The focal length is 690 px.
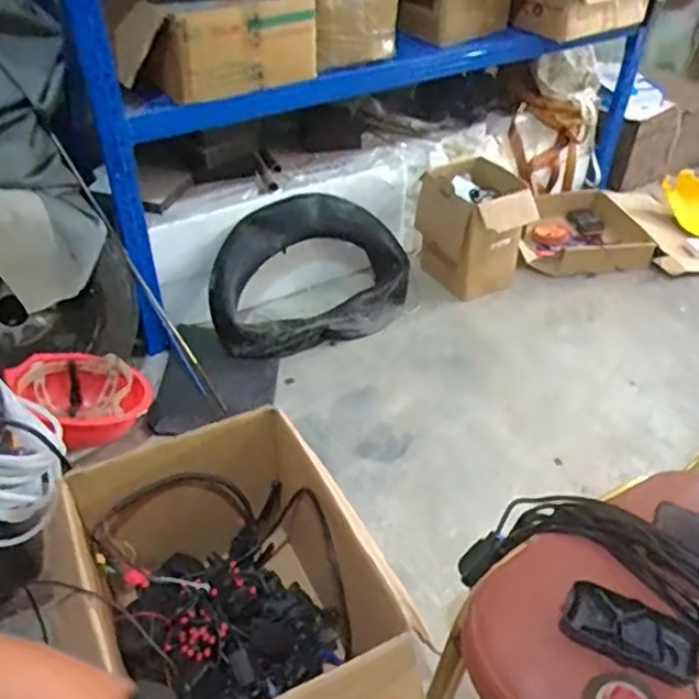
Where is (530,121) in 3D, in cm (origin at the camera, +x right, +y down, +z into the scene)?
(48.4, -61.1, 183.9)

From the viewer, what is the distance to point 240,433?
1.015 metres

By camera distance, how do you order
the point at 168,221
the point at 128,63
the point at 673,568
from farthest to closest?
1. the point at 168,221
2. the point at 128,63
3. the point at 673,568

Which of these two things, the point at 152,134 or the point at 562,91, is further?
the point at 562,91

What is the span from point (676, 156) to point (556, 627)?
187.1 cm

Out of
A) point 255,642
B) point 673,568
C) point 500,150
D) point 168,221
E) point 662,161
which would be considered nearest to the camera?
point 673,568

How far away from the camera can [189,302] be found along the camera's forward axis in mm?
1606

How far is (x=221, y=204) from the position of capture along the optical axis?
58.36 inches

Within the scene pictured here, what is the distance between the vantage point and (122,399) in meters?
1.226

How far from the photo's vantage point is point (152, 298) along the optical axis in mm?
1451

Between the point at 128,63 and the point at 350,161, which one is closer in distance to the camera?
the point at 128,63

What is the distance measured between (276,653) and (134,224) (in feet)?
2.886

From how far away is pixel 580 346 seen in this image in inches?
60.95

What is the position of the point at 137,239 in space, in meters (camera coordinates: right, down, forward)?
(-0.443, -0.231, 1.452)

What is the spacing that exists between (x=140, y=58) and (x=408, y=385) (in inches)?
31.32

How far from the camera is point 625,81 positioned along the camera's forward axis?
1872 mm

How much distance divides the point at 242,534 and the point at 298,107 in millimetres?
868

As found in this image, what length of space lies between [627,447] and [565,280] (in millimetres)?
548

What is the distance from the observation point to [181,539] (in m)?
1.080

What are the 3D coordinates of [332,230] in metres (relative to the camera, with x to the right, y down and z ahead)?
(-0.040, -0.278, 1.611)

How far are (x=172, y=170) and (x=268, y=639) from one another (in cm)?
98.8

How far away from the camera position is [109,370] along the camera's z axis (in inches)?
51.50

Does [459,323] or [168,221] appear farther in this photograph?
[459,323]
